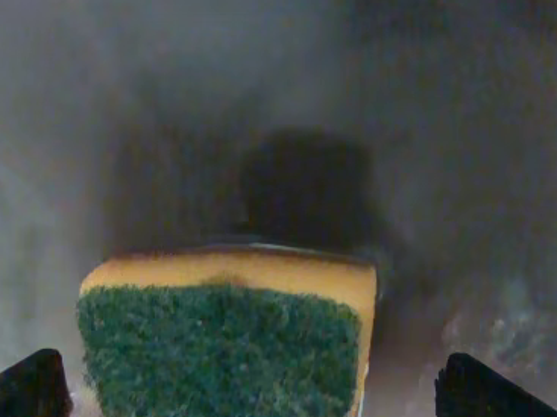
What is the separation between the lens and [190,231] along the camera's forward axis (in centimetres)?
10.9

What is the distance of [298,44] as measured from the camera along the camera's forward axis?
106 mm

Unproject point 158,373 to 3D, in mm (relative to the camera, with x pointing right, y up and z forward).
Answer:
(-21, -29, 86)

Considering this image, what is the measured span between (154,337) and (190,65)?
58 mm

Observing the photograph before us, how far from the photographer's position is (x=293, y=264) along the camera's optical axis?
3.73 inches

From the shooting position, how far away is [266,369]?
0.280 ft

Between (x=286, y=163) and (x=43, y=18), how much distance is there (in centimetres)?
6.4

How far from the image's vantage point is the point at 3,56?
0.108 metres

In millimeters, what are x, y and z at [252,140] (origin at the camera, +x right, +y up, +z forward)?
(-6, 15, 108)

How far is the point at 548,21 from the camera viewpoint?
10.5 cm

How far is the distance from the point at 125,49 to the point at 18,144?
0.033 metres

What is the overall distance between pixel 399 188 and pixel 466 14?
0.129 ft

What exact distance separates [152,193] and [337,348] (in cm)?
5.3

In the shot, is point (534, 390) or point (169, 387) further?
point (534, 390)

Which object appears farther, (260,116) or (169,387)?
(260,116)

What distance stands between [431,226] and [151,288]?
0.060 m

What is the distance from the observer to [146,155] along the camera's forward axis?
0.109m

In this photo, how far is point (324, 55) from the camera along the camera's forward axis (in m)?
0.106

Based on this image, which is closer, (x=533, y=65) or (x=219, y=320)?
(x=219, y=320)

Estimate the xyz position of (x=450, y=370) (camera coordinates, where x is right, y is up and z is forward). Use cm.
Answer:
(3.2, -3.1, 9.4)

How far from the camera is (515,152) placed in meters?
0.106
